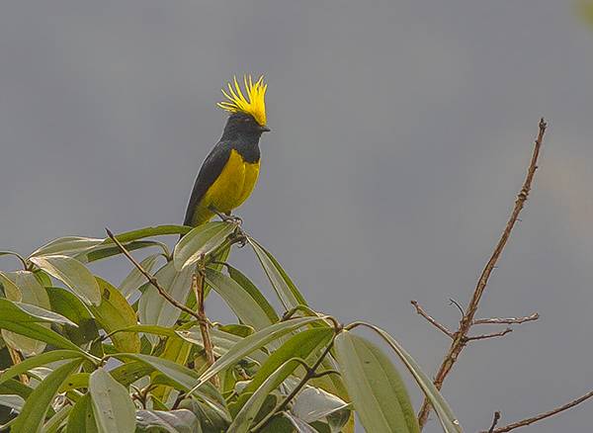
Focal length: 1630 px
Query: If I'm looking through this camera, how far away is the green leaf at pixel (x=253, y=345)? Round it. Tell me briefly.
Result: Depth: 1.6 m.
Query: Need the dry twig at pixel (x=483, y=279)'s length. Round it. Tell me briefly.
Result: around 0.3 m
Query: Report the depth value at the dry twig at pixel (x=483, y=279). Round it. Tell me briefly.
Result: Roughly 1.7 m.
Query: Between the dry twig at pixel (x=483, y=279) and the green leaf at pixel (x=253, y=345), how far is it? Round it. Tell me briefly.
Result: It comes to 0.3 m.
